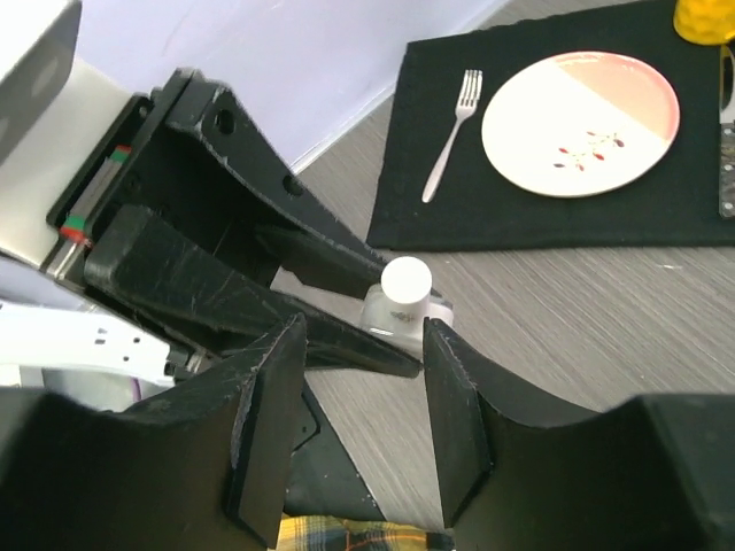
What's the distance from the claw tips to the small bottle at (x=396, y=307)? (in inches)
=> approx 0.6 inches
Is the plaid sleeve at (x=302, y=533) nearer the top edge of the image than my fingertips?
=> No.
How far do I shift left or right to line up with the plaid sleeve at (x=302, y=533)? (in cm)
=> For the plaid sleeve at (x=302, y=533): 5.8 centimeters left.
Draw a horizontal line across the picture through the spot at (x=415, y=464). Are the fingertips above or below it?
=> In the picture, the fingertips are above the spot at (x=415, y=464).
